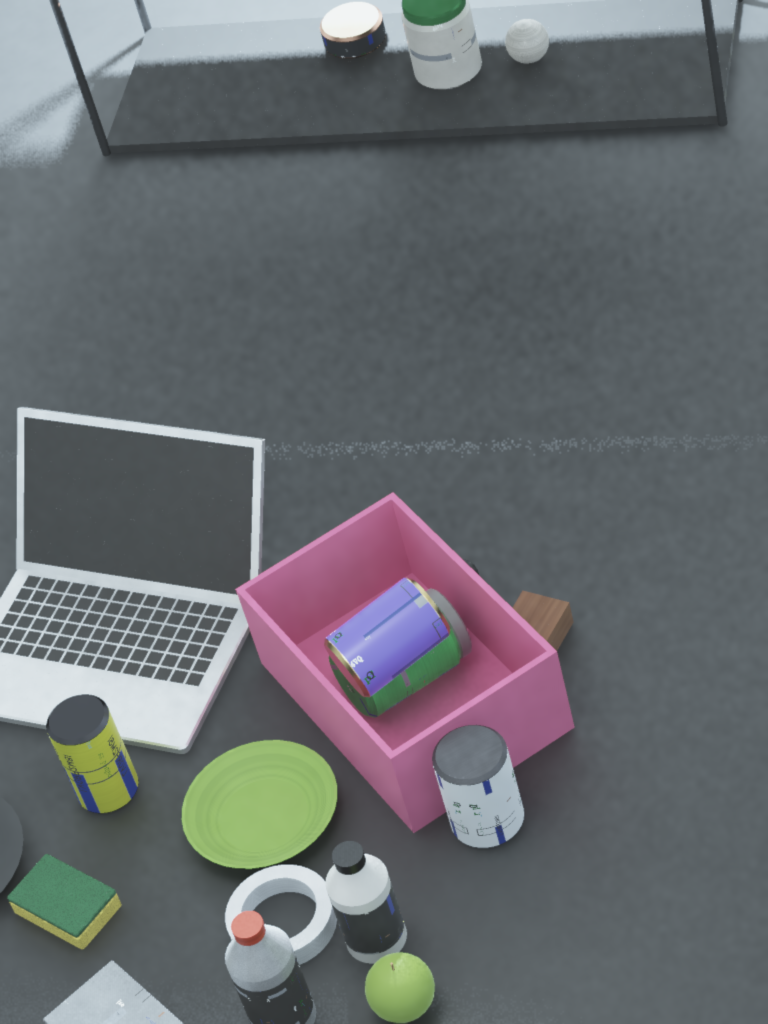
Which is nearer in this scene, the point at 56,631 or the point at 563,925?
the point at 563,925

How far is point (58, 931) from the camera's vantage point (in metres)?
2.676

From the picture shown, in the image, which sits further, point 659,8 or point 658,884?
point 659,8

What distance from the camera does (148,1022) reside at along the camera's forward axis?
2516mm

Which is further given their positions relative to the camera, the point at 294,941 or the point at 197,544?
the point at 197,544

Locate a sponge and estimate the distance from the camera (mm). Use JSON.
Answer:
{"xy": [64, 901], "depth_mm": 2684}

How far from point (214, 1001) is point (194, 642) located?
45.8cm

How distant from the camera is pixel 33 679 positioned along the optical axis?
292.2 cm

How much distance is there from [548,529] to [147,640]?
0.453 metres

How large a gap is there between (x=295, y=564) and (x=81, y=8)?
1.299 metres

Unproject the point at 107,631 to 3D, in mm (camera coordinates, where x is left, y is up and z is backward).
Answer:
(303, -131, -2948)

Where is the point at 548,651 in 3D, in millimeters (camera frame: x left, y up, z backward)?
(-162, -138, -2661)

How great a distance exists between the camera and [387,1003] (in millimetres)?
2502

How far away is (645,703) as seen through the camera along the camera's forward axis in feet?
9.013

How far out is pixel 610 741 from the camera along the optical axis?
2722mm

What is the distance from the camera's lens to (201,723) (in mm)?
2840

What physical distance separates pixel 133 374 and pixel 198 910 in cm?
81.3

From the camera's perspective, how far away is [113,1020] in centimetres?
252.6
